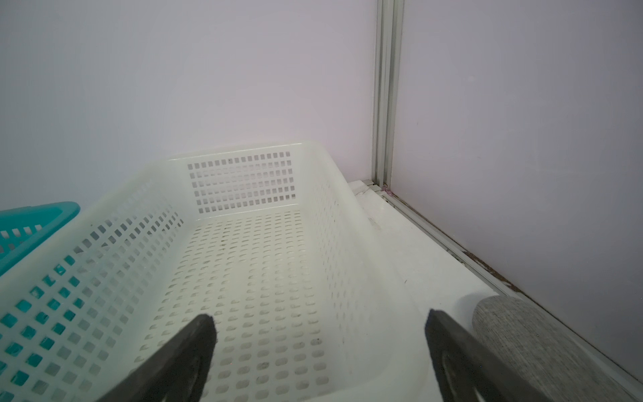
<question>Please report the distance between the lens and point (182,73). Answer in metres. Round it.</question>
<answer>Point (182,73) sits about 0.32 metres away.</answer>
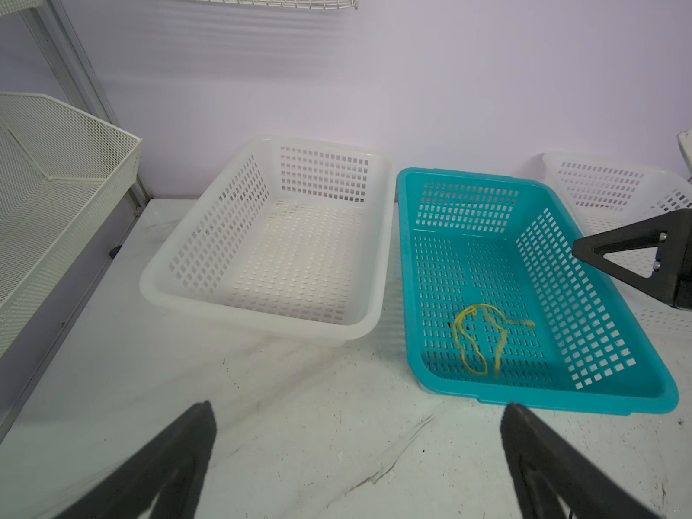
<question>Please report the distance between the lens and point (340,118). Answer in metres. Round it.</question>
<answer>Point (340,118) sits about 0.51 metres away.</answer>
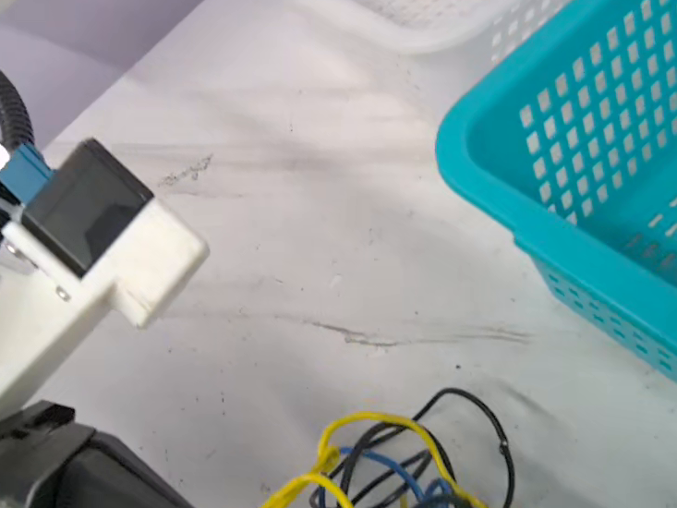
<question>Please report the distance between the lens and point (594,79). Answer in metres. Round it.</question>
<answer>Point (594,79) sits about 0.30 metres away.</answer>
